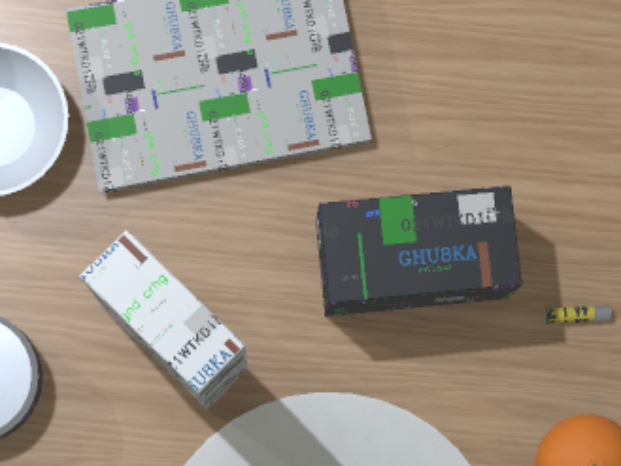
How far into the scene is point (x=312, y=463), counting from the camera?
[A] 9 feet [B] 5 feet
B
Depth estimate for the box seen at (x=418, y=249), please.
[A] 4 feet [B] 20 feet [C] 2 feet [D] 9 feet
A
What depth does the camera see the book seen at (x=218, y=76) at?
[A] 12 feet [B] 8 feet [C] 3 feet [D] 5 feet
D
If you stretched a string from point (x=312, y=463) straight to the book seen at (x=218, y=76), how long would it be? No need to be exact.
1 foot
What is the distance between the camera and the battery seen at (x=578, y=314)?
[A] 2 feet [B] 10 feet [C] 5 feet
C
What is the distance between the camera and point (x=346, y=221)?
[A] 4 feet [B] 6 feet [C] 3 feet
A
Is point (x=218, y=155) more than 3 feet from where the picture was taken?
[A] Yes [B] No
A
